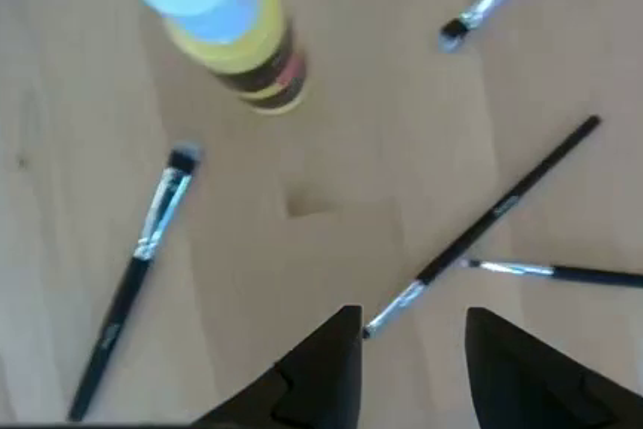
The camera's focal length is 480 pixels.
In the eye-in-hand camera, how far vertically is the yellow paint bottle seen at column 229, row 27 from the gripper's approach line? 65 mm up
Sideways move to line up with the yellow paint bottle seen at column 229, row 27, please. 47 mm left
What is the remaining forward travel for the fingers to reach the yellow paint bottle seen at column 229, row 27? 37 mm
